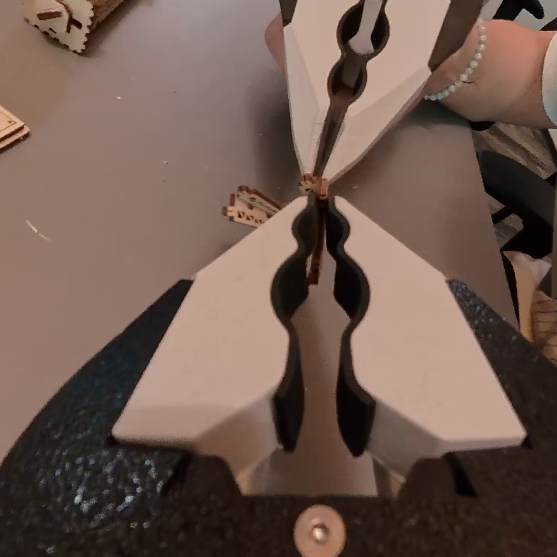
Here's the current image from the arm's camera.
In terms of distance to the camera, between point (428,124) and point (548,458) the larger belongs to point (428,124).
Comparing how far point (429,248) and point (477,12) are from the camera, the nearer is point (477,12).
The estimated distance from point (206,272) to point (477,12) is 16.2 centimeters.
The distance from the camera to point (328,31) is 15.3 centimeters.
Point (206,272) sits 10.0 centimeters from the camera.
